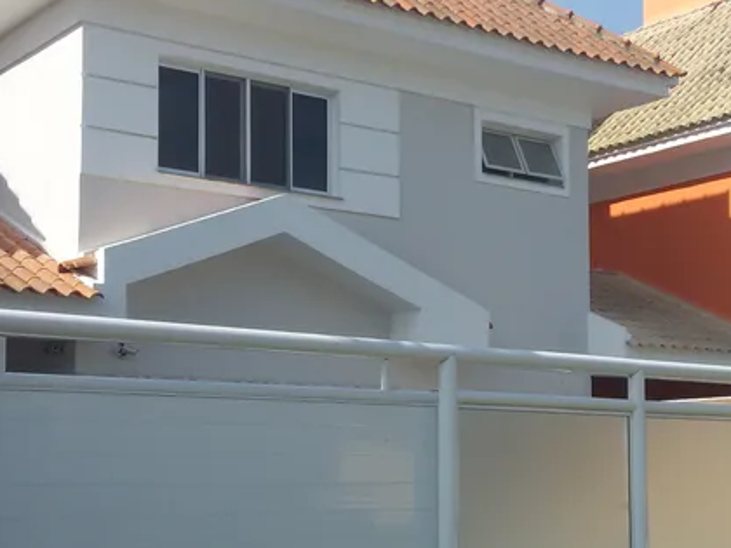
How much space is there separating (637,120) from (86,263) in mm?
9488

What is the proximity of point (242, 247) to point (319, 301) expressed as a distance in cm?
104

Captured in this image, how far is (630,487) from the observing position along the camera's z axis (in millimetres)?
8728

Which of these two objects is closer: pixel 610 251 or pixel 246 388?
pixel 246 388

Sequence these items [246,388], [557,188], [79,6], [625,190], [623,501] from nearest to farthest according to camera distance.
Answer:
[246,388] → [623,501] → [79,6] → [557,188] → [625,190]

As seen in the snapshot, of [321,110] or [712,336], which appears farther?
[712,336]

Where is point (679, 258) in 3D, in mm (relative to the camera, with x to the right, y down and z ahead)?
(4080, -201, 18198)

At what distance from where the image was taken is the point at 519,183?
48.4ft

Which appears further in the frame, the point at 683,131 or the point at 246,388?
the point at 683,131

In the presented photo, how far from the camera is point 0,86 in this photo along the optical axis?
43.5ft

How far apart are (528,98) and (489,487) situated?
293 inches

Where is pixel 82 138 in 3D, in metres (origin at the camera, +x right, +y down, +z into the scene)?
(-2.35, -1.12, 11.76)

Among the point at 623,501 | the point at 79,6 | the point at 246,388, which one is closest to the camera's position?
the point at 246,388

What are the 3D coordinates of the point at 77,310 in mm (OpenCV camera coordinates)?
(-2283, 292, 11149)

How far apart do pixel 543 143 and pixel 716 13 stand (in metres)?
7.79

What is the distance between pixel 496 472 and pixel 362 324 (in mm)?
5269

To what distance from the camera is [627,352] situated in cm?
1483

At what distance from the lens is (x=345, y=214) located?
524 inches

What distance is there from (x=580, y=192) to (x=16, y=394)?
9.64 metres

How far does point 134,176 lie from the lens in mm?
12034

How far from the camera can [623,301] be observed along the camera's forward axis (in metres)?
17.1

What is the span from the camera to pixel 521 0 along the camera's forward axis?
15.7 m

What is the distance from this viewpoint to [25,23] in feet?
42.3
